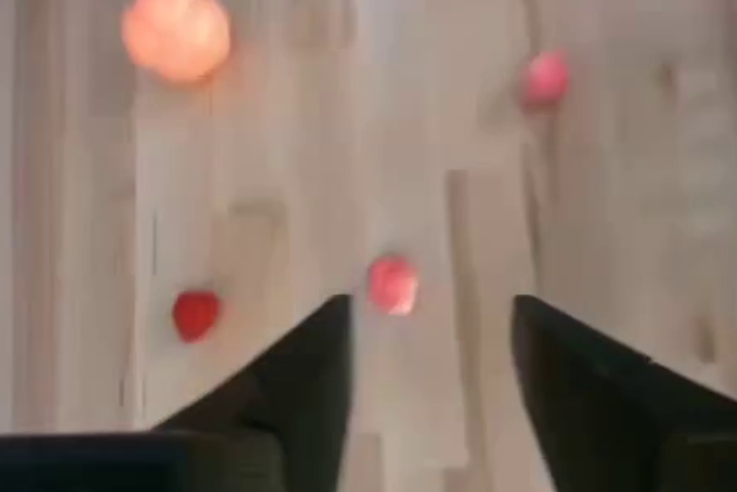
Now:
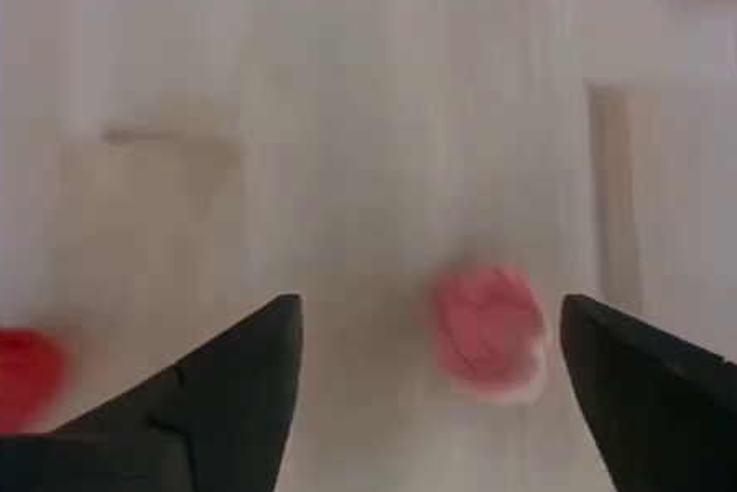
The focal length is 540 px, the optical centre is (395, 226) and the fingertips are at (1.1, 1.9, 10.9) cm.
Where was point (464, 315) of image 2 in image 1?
[379, 277]
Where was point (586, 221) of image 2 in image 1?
[444, 233]
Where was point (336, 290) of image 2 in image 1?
[332, 272]
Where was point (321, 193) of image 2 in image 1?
[324, 228]
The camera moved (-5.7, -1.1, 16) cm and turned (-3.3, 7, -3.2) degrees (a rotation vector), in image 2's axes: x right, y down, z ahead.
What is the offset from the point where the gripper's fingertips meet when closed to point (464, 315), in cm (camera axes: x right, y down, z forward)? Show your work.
In image 1: (379, 277)
Lens distortion: small
Without the rotation = (379, 277) rotated by (3.3, -7, 3.2) degrees = (311, 243)
Parallax in x = 311 - 464 = -153 px
Pixels from centre = 311 - 395 = -84 px
Depth = (focal length * move right - pixels from centre * move ahead) / parallax = (540 * (-5.7) - (-84) * 16) / (-153) = (-3078 - (-1344)) / (-153) = -1734 / (-153) = 11.3 cm
Right of the camera = (x - centre x) * depth / focal length = (464 - 395) * 11.3 / 540 = 1.4 cm
Down from the camera = (y - centre y) * depth / focal length = (315 - 226) * 11.3 / 540 = 1.9 cm
Offset = (right, down, depth) - fingertips = (1.4, 1.9, 11.3) - (1.1, 1.9, 10.9) = (0.3, 0.0, 0.4) cm
Is that point where the fingertips would close? yes
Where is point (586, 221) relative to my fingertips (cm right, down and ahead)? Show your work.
In image 1: (444, 233)
Lens distortion: small
Without the rotation = (444, 233) rotated by (3.3, -7, 3.2) degrees = (378, 203)
Parallax in x = 378 - 586 = -208 px
Pixels from centre = 378 - 395 = -17 px
Depth = (focal length * move right - pixels from centre * move ahead) / parallax = (540 * (-5.7) - (-17) * 16) / (-208) = (-3078 - (-272)) / (-208) = -2806 / (-208) = 13.5 cm
Right of the camera = (x - centre x) * depth / focal length = (586 - 395) * 13.5 / 540 = 4.8 cm
Down from the camera = (y - centre y) * depth / focal length = (221 - 226) * 13.5 / 540 = -0.1 cm
Offset = (right, down, depth) - fingertips = (4.8, -0.1, 13.5) - (1.1, 1.9, 10.9) = (3.7, -2.0, 2.6) cm
Is that point where the fingertips would close? no
